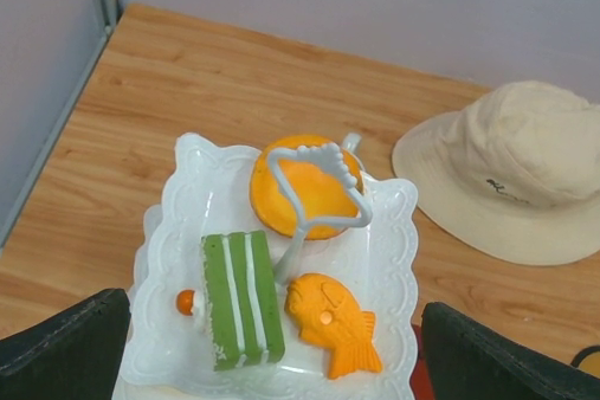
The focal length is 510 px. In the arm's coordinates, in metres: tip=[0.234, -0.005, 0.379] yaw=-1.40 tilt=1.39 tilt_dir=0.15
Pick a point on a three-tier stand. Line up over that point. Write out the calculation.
Three-tier stand: pixel (387, 234)
Going straight down, the gripper lands at: (248, 396)
Gap right in the picture ≈ 0.077 m
Gap up in the picture ≈ 0.097 m
Picture right, in the arm's axes = (cos(yaw), sin(yaw)) = (cos(-1.40), sin(-1.40)) = (0.170, -0.985)
Picture up, in the arm's axes = (-sin(yaw), cos(yaw)) = (0.985, 0.170)
Move = gap right × picture right + gap up × picture up = 0.077 × (0.170, -0.985) + 0.097 × (0.985, 0.170) = (0.109, -0.059) m
Goal = tip + move = (0.234, -0.005) + (0.109, -0.059) = (0.343, -0.064) m
Length of the move = √(0.109² + (-0.059)²) = 0.124 m
Lined up to begin with (within 0.02 m)? 0.124 ≥ 0.02, so no
